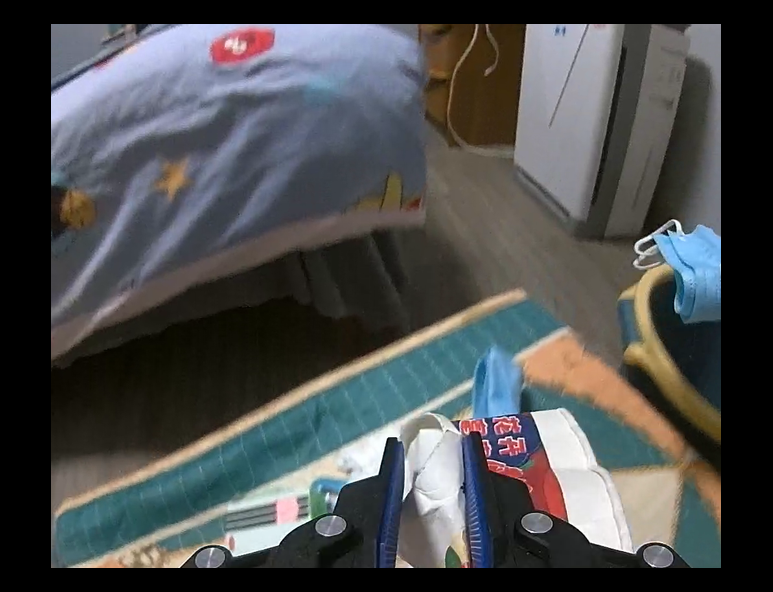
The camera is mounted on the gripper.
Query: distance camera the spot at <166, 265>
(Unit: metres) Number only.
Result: 0.403
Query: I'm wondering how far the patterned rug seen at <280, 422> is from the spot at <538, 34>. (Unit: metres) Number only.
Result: 1.027
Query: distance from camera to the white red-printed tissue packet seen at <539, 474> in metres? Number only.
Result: 0.119
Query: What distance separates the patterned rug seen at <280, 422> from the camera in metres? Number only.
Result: 0.292
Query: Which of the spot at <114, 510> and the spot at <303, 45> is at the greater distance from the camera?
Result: spot at <303, 45>
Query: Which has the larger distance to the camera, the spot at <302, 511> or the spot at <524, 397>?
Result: spot at <524, 397>
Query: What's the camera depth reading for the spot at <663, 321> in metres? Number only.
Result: 0.400
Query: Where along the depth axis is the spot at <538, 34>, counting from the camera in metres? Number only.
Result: 0.801
